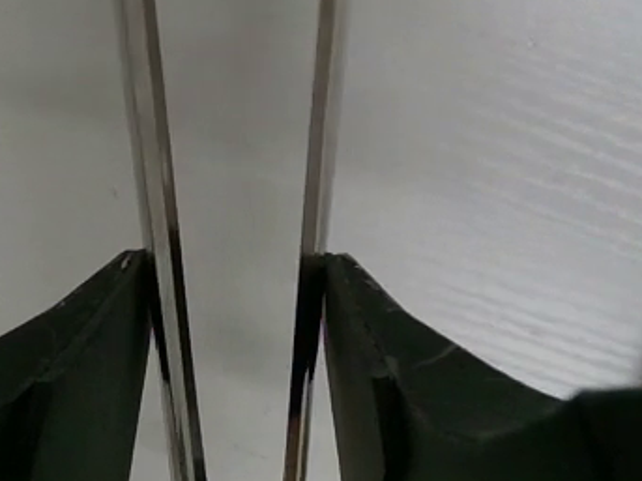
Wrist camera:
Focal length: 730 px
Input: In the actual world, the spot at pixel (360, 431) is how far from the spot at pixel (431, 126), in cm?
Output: about 9.6cm
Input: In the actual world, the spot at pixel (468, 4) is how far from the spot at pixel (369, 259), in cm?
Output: about 6.6cm
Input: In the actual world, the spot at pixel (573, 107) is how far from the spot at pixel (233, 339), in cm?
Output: about 10.4cm
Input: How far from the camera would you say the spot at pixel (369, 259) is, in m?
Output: about 0.187m
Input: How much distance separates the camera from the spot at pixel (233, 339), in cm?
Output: about 20.1cm
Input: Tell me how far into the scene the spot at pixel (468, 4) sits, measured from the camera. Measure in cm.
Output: about 16.1cm
